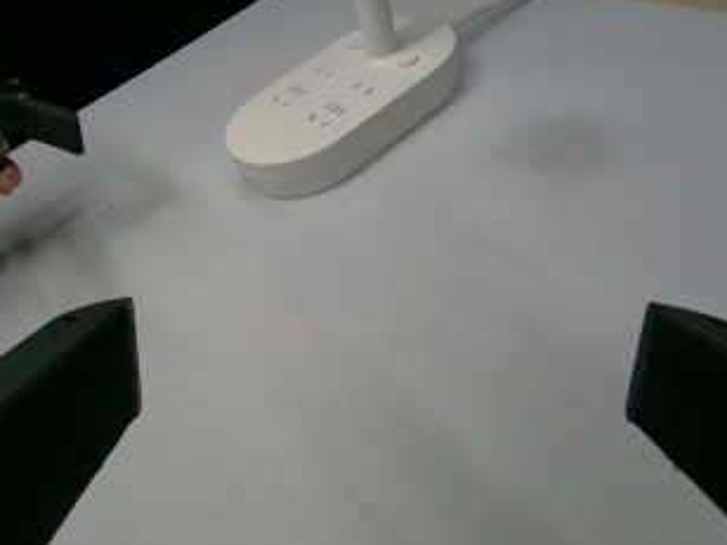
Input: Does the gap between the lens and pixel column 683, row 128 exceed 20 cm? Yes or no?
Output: Yes
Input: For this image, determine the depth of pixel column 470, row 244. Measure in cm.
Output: 27.2 cm
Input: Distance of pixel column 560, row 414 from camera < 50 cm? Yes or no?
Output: Yes
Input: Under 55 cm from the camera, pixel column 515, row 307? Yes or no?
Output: Yes
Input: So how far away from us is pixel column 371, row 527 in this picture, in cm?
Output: 19.6 cm
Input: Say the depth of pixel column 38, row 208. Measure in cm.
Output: 39.9 cm
